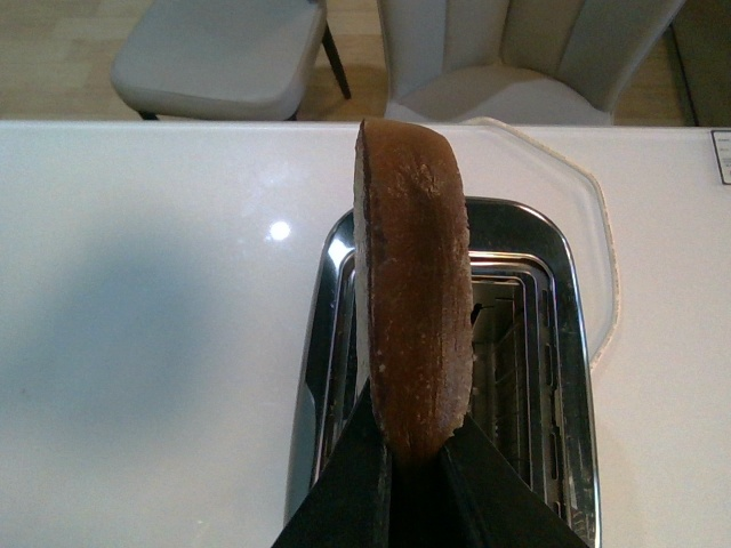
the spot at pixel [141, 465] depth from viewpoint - 41.9 centimeters.
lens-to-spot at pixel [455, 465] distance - 7.1 centimeters.
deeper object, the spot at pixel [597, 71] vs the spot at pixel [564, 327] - The spot at pixel [597, 71].
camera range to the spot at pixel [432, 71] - 91.1 centimeters.
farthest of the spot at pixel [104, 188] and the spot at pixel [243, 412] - The spot at pixel [104, 188].
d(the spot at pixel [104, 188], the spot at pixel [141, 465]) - 32.6 centimeters.
